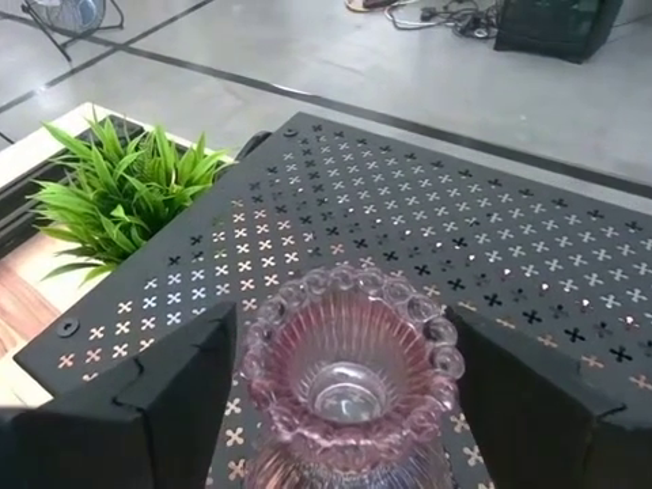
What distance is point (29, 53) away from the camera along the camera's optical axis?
2.818 metres

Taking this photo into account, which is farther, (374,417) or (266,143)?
(266,143)

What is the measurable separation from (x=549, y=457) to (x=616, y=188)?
6.195ft

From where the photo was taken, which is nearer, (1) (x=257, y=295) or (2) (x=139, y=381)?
(2) (x=139, y=381)

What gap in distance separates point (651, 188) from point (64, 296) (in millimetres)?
1893

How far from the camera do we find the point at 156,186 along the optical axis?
261 mm

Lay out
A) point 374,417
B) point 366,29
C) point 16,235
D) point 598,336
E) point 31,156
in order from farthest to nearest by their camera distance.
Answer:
point 366,29, point 31,156, point 16,235, point 598,336, point 374,417

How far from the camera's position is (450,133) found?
1.936 meters

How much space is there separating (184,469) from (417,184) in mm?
196

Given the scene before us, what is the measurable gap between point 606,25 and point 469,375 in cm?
275.0

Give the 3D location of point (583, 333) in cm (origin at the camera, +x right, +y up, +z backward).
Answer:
(9.8, -3.4, -17.5)

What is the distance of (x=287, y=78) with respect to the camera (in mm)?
2366

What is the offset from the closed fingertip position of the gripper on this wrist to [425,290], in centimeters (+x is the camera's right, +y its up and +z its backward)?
(3.9, 0.0, -8.4)

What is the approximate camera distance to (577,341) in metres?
0.172

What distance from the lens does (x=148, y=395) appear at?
0.062m

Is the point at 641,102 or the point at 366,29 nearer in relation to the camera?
the point at 641,102

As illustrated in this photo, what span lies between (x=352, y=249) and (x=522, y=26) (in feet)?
8.565

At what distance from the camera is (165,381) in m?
0.066

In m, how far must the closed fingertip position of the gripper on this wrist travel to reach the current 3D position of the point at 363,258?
0.099

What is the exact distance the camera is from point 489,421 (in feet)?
0.278

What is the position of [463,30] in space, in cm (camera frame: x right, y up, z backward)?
(79.3, 123.6, -261.2)

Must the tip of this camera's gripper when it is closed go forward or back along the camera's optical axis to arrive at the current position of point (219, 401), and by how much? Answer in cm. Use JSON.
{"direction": "back", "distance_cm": 2.0}

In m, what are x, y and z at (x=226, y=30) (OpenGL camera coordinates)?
(-0.651, 1.391, -2.850)

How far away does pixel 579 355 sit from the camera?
6.62 inches

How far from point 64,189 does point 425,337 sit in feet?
0.784

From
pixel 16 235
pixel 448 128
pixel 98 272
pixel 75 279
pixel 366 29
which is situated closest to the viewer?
pixel 98 272

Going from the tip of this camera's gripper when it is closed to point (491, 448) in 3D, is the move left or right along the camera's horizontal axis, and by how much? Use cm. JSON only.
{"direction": "right", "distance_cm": 2.7}
